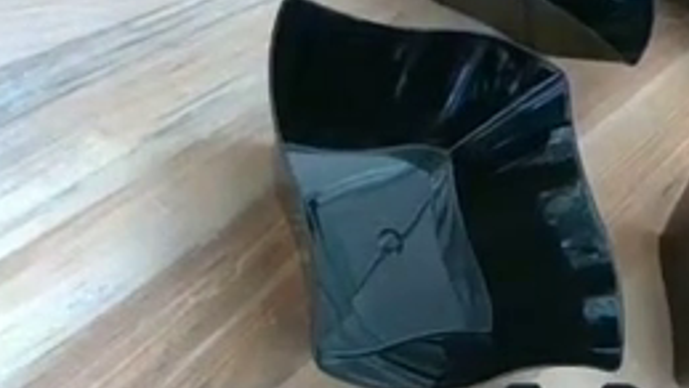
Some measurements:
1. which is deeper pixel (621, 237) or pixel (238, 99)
pixel (621, 237)
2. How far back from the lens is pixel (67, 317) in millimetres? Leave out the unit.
176
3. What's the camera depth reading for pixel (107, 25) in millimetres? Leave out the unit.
207
